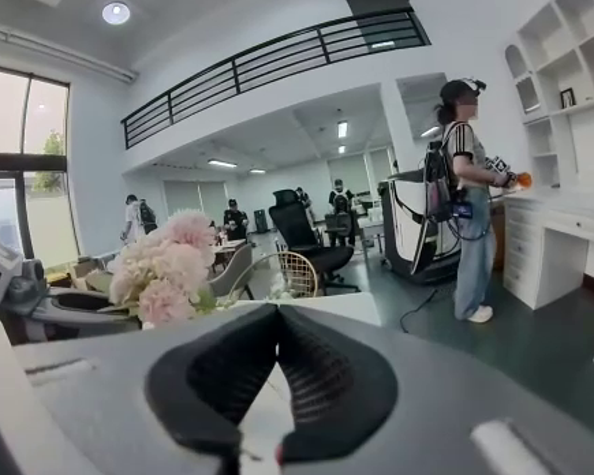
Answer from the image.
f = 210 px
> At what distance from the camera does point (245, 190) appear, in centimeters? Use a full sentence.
Relative to the camera, point (245, 190) sits at a depth of 651.6 cm.
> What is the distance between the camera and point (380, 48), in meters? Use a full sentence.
Measured from the camera, point (380, 48) is 2.385 m away.
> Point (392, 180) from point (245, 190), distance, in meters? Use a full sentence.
The distance separating point (392, 180) and point (245, 190) is roughly 5.384 m.
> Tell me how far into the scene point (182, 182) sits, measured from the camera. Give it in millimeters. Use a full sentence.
From the viewpoint of this photo, point (182, 182) is 5469 mm away.
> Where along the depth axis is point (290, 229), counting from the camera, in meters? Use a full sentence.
From where the picture was taken, point (290, 229) is about 2.117 m away.
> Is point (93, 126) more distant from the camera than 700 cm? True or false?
false
